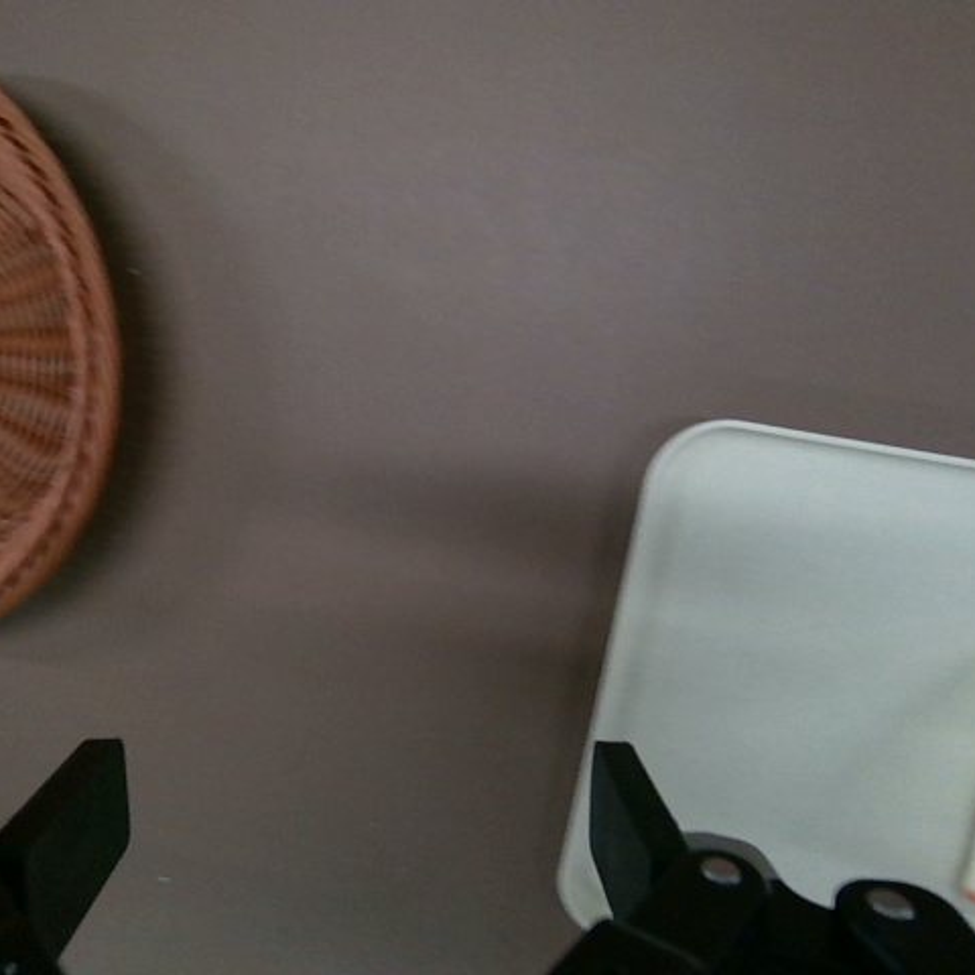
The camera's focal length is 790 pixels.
Could you estimate how far the cream tray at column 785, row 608 is from the fingertips of the gripper? A rough figure will do. 0.26 metres
